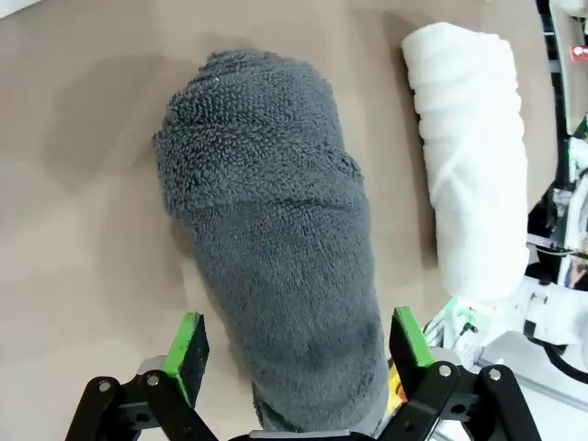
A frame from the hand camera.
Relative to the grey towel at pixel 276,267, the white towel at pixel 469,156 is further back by 0.08 meters.
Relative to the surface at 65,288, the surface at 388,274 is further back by 0.12 meters.
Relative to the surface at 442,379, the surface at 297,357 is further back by 0.04 meters.
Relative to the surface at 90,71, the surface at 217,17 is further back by 0.03 meters.
